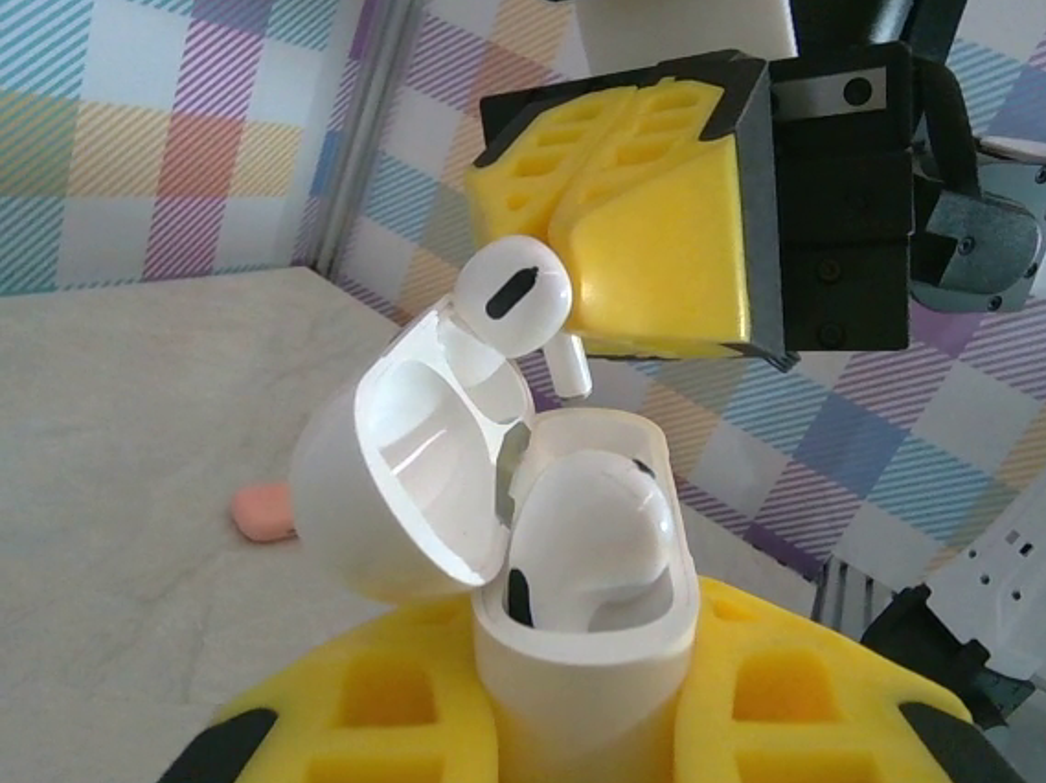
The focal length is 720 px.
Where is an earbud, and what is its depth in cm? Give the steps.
Pixel: (594, 526)
Edges: (514, 530), (670, 556)
Size in pixels = sqrt((670 - 514)**2 + (556 - 530)**2) = 158 px
Physical size ~ 1.4 cm
Distance from the camera = focal length * physical size / size in pixels = 720 * 1.4 / 158 = 6.4 cm
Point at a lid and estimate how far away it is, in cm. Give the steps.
Pixel: (401, 469)
Edges: (345, 388), (504, 552)
Size in pixels = sqrt((504 - 345)**2 + (552 - 388)**2) = 228 px
Physical size ~ 2.1 cm
Distance from the camera = focal length * physical size / size in pixels = 720 * 2.1 / 228 = 6.6 cm
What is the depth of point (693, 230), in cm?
11.0
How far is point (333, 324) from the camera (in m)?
0.802
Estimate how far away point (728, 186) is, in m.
0.110
